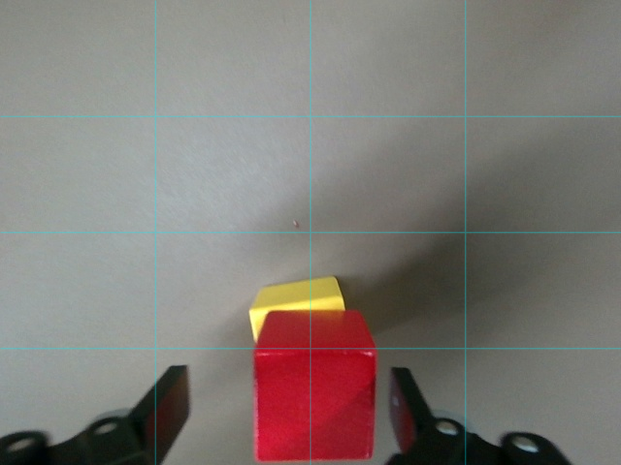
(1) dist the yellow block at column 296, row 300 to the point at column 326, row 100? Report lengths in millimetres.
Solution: 120
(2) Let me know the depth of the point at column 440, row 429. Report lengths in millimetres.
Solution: 106
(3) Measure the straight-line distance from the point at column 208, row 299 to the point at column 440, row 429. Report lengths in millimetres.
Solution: 172
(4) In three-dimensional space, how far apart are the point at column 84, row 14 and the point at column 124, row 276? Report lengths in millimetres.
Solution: 157
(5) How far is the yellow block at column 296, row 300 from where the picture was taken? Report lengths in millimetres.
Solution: 209
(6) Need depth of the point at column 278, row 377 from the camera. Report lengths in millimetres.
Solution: 154
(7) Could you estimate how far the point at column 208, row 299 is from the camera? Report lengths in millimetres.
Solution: 242
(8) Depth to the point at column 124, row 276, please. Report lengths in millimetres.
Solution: 239
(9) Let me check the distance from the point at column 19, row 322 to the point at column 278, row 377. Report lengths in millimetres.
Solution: 197
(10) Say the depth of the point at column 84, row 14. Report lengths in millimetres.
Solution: 217
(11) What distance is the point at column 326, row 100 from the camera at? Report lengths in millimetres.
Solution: 227
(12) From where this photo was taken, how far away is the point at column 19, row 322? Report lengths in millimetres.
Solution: 242
